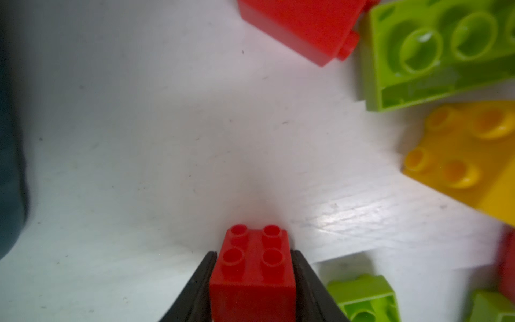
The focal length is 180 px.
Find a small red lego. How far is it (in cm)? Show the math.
Position in the image: (253, 277)
Opposite edges: (212, 273), (293, 273)
Size in the image = 293 - 212 = 81 px
Real size ≈ 3.2 cm
Distance = focal length × real size / size in the image = 180 × 3.2 / 81 = 7.1 cm
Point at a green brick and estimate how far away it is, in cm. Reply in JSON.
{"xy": [438, 47], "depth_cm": 6.2}
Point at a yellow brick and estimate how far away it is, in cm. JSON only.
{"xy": [462, 159], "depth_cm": 6.0}
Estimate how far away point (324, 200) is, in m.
0.09
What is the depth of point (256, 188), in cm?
9.0
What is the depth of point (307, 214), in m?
0.09
